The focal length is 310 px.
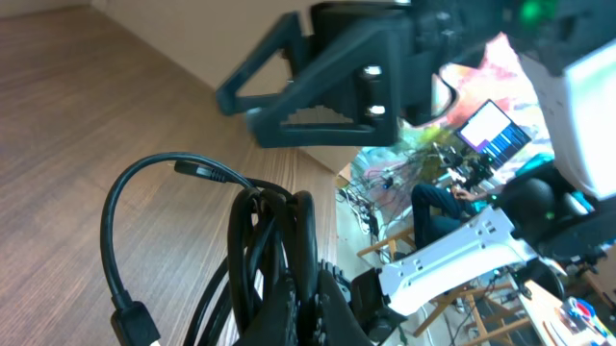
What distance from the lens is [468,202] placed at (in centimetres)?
177.8

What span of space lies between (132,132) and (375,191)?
244.7cm

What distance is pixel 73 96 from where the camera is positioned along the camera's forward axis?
1.790 feet

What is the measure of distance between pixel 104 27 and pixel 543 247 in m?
0.950

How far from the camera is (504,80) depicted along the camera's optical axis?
7.422 feet

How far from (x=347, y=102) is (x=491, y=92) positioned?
8.507ft

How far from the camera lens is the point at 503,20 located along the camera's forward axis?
0.709 feet

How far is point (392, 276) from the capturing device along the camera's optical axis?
457mm

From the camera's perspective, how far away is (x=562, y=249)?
34.8 centimetres

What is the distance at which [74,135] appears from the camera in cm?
49.7

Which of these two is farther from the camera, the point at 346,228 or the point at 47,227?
the point at 346,228

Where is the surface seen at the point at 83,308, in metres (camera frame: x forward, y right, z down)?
(0.356, -0.260, 0.156)

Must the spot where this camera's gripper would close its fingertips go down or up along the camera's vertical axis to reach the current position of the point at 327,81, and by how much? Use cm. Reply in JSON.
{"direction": "up", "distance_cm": 7.9}

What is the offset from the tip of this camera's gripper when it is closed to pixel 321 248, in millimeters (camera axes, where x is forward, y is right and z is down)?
(611, 31, 135)

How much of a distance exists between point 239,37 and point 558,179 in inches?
28.57

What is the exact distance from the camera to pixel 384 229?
2621 mm

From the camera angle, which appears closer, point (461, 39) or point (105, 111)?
point (461, 39)

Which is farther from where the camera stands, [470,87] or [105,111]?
[470,87]

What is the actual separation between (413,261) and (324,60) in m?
0.377

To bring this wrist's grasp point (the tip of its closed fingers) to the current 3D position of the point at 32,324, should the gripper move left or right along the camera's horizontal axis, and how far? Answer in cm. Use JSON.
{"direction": "left", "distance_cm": 28.6}

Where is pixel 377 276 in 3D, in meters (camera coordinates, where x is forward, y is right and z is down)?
(0.474, 0.105, 0.156)

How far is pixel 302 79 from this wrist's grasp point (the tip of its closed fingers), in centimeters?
9.6

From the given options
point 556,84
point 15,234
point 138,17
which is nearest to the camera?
point 556,84

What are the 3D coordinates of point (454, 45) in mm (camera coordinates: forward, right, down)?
(191, 90, -79)

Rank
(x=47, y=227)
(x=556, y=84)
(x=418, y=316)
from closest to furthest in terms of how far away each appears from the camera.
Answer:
(x=556, y=84)
(x=47, y=227)
(x=418, y=316)

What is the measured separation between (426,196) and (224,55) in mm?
1434

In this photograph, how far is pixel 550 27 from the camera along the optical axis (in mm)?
206
